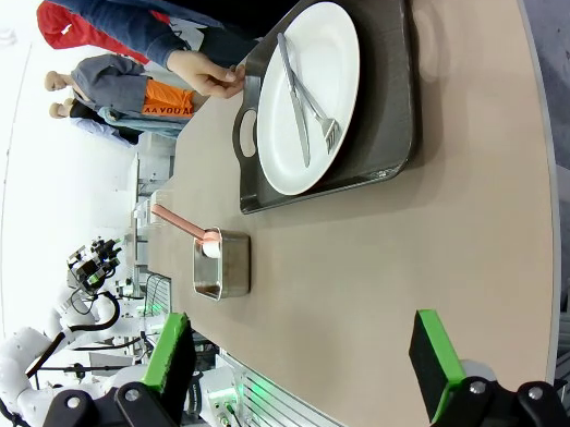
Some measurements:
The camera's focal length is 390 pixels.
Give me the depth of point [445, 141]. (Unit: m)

0.315 m

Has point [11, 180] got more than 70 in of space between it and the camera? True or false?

true

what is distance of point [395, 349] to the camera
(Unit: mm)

354 mm

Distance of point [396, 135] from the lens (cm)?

36.9 cm

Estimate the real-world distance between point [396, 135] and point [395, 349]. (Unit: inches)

8.2 in

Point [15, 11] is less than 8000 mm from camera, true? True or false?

true

